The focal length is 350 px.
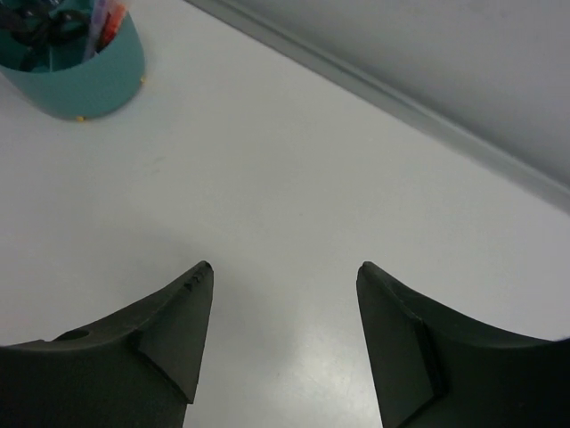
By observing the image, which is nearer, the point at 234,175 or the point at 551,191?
the point at 234,175

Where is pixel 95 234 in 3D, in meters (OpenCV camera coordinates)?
(-0.211, 0.020, 0.379)

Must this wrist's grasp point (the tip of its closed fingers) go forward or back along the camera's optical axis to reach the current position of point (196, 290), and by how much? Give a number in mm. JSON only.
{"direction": "back", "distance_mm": 29}

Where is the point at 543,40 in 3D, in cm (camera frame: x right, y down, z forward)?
(26.5, -18.3, 36.1)

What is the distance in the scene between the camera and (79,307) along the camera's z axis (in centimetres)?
35.5

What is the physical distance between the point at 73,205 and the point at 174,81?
19.6cm

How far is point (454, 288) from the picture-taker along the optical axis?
15.50 inches

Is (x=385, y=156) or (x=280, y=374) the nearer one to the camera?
(x=280, y=374)

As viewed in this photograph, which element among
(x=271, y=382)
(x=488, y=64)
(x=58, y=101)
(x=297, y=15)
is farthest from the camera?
(x=297, y=15)

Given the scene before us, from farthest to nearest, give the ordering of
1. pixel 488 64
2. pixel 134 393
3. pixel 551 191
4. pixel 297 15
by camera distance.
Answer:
pixel 297 15 → pixel 551 191 → pixel 488 64 → pixel 134 393

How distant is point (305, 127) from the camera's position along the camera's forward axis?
443 mm

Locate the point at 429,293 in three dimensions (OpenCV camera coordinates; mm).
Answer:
(157, 87, 390)

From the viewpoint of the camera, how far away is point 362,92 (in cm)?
48.0

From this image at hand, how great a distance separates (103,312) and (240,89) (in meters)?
0.308

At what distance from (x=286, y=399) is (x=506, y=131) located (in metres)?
0.436

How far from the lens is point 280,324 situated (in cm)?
36.7

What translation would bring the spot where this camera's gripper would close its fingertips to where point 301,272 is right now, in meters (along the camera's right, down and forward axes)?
(0.015, 0.038, 0.237)

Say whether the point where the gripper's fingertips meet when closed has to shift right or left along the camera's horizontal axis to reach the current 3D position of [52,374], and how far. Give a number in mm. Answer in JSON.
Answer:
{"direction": "left", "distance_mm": 32}

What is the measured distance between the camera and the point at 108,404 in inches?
2.50

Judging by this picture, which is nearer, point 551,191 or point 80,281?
point 80,281

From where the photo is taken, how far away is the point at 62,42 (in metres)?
0.342

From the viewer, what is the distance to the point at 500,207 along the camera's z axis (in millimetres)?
430

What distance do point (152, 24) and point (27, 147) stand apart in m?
0.229

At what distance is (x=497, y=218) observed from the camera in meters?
0.425

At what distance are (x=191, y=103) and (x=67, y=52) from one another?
137 millimetres

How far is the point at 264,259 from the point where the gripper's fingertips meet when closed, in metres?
0.240

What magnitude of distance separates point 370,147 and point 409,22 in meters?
0.156
